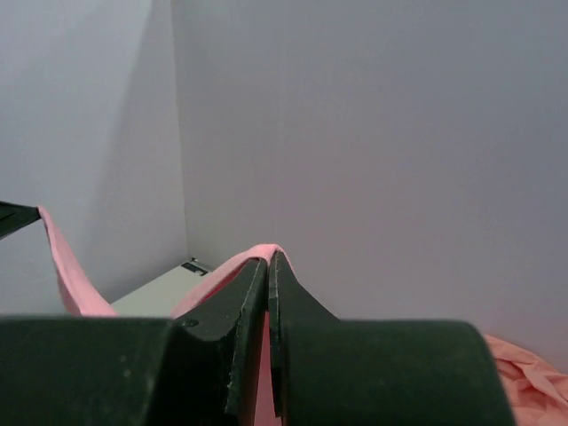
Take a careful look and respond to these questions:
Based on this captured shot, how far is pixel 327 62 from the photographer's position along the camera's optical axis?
0.80 m

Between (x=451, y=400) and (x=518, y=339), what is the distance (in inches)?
36.83

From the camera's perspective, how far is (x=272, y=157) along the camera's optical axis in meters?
0.98

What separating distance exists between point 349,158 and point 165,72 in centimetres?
60.9

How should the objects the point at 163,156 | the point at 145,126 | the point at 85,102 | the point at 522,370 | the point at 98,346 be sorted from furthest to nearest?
the point at 163,156 > the point at 145,126 > the point at 85,102 > the point at 522,370 > the point at 98,346

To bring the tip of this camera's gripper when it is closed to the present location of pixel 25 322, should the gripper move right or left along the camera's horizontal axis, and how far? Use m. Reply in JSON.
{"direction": "left", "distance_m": 0.019}

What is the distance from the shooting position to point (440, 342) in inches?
1.32

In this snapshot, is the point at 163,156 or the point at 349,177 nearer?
the point at 349,177

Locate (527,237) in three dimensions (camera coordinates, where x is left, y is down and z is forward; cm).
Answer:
(-49.2, 3.8, 69.5)

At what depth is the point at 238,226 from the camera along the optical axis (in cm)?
114.6

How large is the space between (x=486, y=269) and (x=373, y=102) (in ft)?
1.47

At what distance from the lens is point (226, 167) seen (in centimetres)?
107.8

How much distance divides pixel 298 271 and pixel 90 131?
69.3 cm

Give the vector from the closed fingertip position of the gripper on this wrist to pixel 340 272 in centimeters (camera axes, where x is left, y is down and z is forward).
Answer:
(-16.5, 13.6, 83.8)

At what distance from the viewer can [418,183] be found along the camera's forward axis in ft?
2.56

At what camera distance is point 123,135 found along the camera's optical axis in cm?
97.1

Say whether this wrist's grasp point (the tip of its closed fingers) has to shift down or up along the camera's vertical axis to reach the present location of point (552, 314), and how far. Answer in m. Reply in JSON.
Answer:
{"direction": "down", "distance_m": 0.184}

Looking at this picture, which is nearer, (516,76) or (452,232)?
(516,76)

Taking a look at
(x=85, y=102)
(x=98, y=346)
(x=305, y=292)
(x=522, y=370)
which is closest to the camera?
(x=98, y=346)

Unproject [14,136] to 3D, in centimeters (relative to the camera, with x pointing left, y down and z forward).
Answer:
(59.6, -18.2, 75.9)

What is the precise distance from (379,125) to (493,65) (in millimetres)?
239

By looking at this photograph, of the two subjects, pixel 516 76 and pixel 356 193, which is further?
pixel 356 193

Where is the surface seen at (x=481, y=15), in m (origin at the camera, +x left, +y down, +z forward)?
(-0.354, -0.364, 0.617)

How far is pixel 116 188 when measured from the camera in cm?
100.1

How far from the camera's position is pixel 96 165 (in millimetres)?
932

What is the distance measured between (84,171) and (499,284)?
1.05 metres

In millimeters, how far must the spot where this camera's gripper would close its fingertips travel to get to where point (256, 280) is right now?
42
